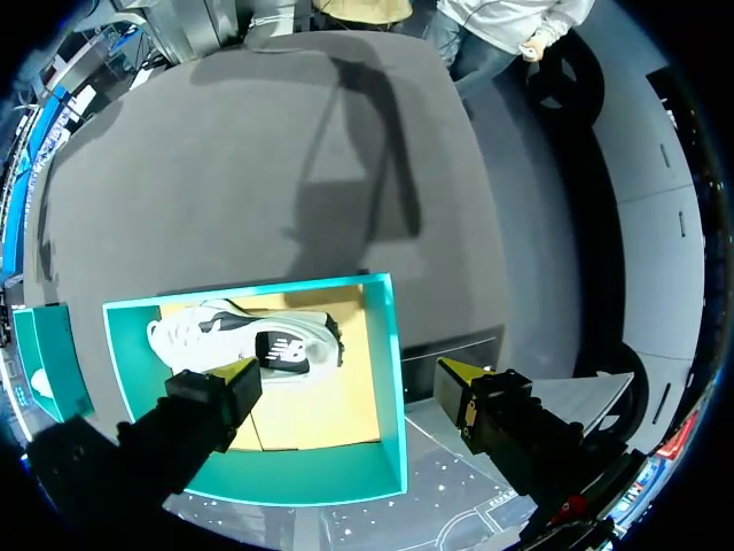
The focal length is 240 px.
Is the point at <541, 234> nearer to the camera than the point at <467, 167>, or the other way round?
A. the point at <467, 167>
B. the point at <541, 234>
A
camera to the point at <466, 198> distance pls
A. 15.7 inches
B. 8.0 inches
A
what is distance of the point at <422, 292> to the camera
A. 15.0 inches
B. 23.5 inches
C. 36.8 inches
D. 9.5 inches
A
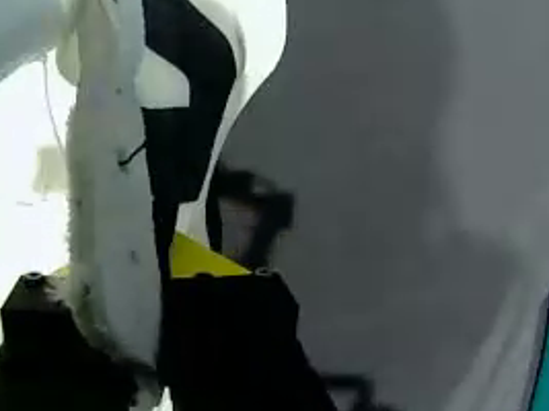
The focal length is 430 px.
Is the point at <397, 54> nearer to the camera than the point at <391, 360>, or the other way round?
A. the point at <391, 360>
B. the point at <397, 54>
B
camera to the point at <344, 307> distance pls
A. 9.2 inches
B. 17.7 inches
C. 4.7 inches
A
what is distance of the point at <321, 268> to the camera
A. 2.6 inches
B. 8.7 inches
C. 4.7 inches
D. 1.4 inches
B
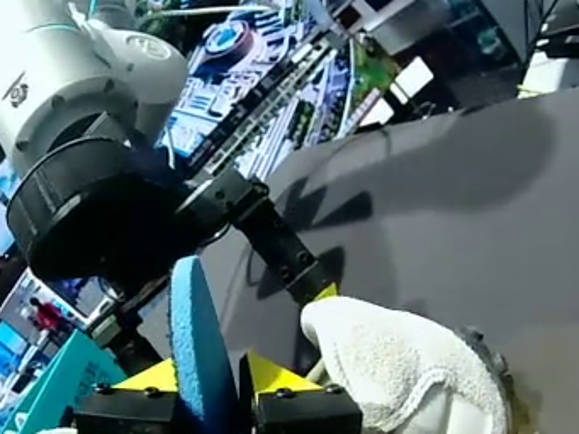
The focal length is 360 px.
Is the point at <457, 343> nearer to the camera than the point at <437, 292>, or the other way round?
A. the point at <437, 292>
B. the point at <457, 343>
B
camera to the point at <219, 316> distance pls
A. 20.0 inches
B. 9.3 inches
C. 42.8 inches
A
what is distance of the point at <527, 331> to the camera
A. 3.5 inches
B. 6.2 inches
B
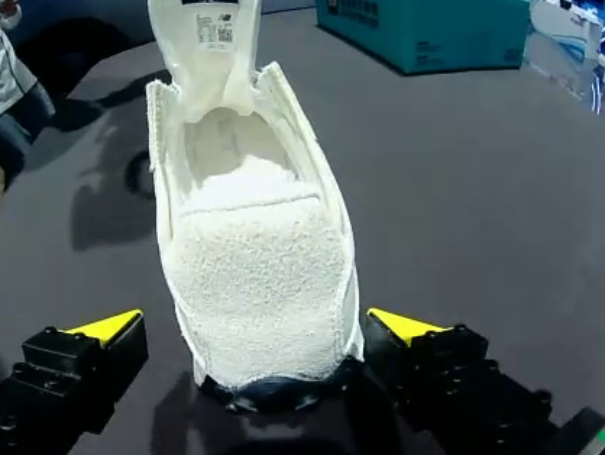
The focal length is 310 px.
Is the point at <388, 90> nearer to the camera than the point at <424, 344>, or the other way round?
A. the point at <388, 90>
B. the point at <424, 344>
B
camera to the point at <337, 32> distance pls
A. 40.7 inches
B. 20.9 inches
C. 79.5 inches
B
what is distance of the point at <97, 312> to the camera
A. 7.0 inches
B. 12.9 inches
C. 24.0 inches
D. 44.4 inches
A
